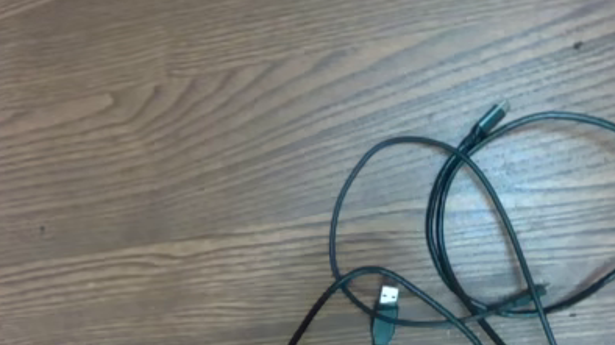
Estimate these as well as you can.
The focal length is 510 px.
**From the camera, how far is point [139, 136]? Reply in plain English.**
Point [139, 136] sits about 40.5 cm away.

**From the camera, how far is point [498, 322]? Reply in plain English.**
Point [498, 322] sits about 33.0 cm away.

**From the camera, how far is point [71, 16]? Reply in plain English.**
Point [71, 16] sits about 43.2 cm away.

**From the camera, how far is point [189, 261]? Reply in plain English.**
Point [189, 261] sits about 38.3 cm away.

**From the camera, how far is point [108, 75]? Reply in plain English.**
Point [108, 75] sits about 41.8 cm away.

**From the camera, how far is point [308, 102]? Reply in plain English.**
Point [308, 102] sits about 37.9 cm away.

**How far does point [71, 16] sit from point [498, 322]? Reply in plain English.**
About 40.4 cm, straight-line.

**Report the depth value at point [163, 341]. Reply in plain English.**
38.0 cm.

